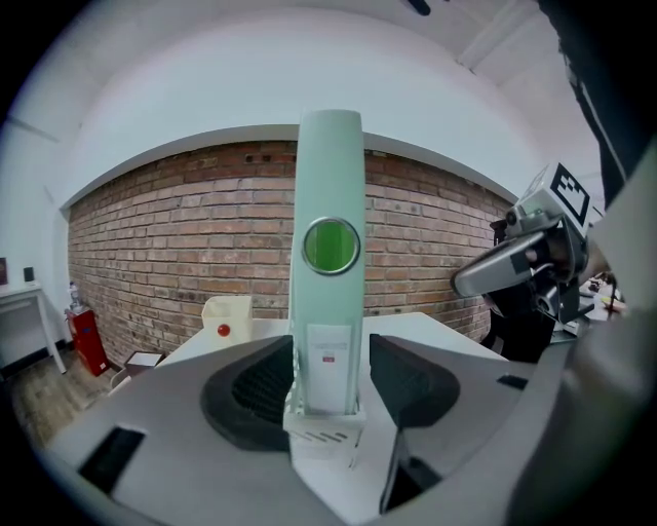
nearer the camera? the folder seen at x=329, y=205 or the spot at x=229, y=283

folder seen at x=329, y=205

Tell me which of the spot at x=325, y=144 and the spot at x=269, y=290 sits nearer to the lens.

spot at x=325, y=144

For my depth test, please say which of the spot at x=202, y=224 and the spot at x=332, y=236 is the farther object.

spot at x=202, y=224

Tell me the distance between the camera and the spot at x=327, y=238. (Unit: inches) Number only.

3.0

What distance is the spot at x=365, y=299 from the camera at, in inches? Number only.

25.0

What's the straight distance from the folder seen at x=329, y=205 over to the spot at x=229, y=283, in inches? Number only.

25.1

